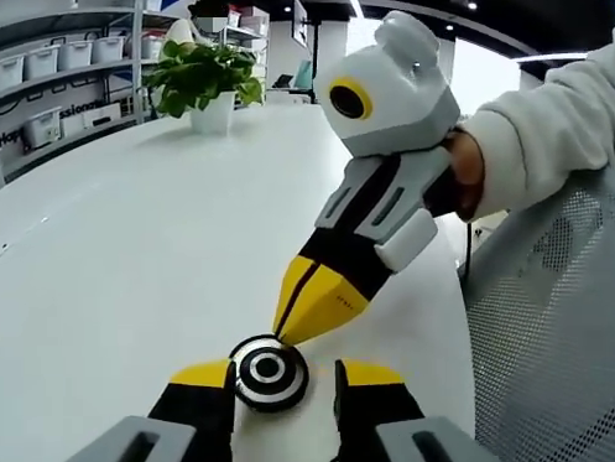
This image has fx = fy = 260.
depth from camera for pixel column 382, row 94
No need to be exact.
about 119 mm
What distance is pixel column 365, row 73 from the camera at? No need to be exact.
about 116 mm
If I'm looking through this camera, how far away is pixel column 129, row 234? No need to be exact.
about 254 mm
Estimate the true distance between pixel column 365, row 73 and pixel column 142, row 45. No need to be exact.
about 2934 mm
In this photo, does pixel column 485, row 287 lie less than 90 mm from the point the shot was taken from? True or false?
false
Camera-to-pixel column 105, row 227 range? No need to be exact.
about 262 mm
If I'm looking through this camera, how far away is pixel column 142, row 45? No need to be exact.
about 1730 mm
